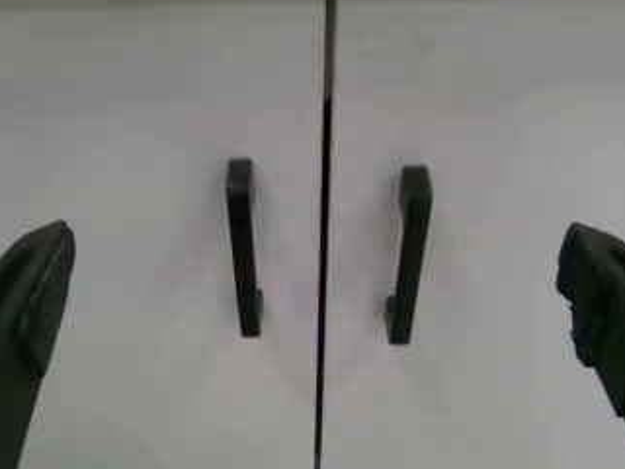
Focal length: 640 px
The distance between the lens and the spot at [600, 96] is 257 millimeters.
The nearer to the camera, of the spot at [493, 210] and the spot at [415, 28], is the spot at [415, 28].
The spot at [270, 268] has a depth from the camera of 312 millimeters.
